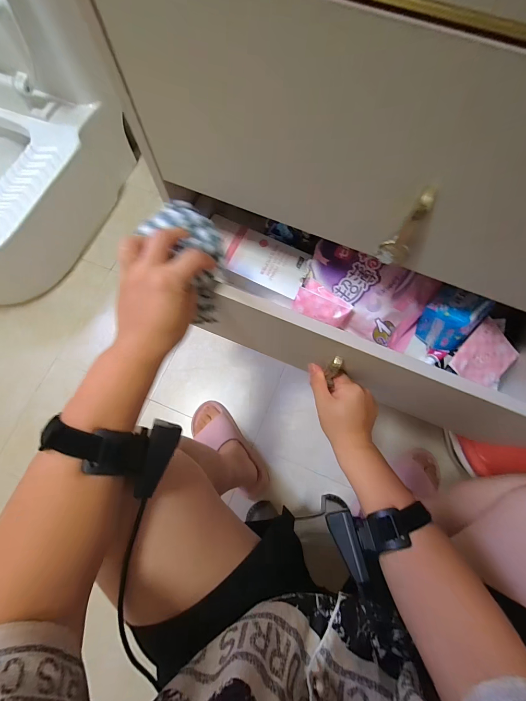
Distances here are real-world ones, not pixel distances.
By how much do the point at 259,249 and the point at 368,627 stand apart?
0.49 meters

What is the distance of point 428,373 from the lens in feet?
1.00

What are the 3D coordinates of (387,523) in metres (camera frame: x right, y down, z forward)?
(0.132, 0.182, 0.308)

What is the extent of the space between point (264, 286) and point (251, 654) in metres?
0.40

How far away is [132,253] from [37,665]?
30.0 cm

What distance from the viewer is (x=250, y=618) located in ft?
0.90

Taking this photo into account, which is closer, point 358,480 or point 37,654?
point 37,654

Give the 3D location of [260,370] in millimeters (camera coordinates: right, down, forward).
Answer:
(-6, 54, 803)

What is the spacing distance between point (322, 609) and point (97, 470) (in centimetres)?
27.3

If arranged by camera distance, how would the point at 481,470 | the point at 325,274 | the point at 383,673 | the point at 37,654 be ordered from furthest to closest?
the point at 481,470 > the point at 325,274 > the point at 383,673 > the point at 37,654

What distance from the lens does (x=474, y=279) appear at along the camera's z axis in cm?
53.1

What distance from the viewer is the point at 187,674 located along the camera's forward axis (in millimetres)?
231

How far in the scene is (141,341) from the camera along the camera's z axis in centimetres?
26.4

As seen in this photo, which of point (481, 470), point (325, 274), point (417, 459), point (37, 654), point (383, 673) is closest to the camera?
point (37, 654)

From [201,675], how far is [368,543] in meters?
0.19

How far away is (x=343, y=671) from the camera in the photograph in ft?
0.91

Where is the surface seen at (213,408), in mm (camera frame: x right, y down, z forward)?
(-127, 149, 755)

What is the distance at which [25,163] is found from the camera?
719 millimetres

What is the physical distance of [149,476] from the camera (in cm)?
28.0

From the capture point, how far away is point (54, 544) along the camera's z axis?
215 millimetres

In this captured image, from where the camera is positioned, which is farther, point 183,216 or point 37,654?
point 183,216

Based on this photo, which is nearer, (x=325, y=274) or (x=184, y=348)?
(x=325, y=274)

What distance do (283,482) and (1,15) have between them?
112.7cm
